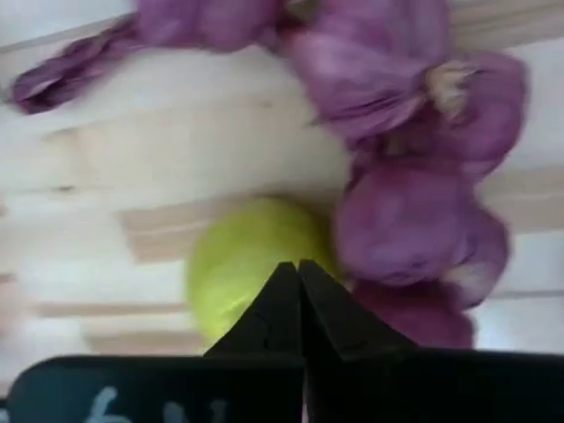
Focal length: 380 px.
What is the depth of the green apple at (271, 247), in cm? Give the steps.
Physical size ≈ 7.0 cm
Opposite edges: (188, 297), (321, 219)
Apparent size = sqrt((321 - 188)^2 + (297 - 219)^2) = 154 px
Depth = focal length * physical size / apparent size = 380 * 7.0 / 154 = 17.3 cm
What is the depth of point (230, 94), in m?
0.18
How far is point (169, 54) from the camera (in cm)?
17.3
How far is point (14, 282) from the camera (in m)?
0.28
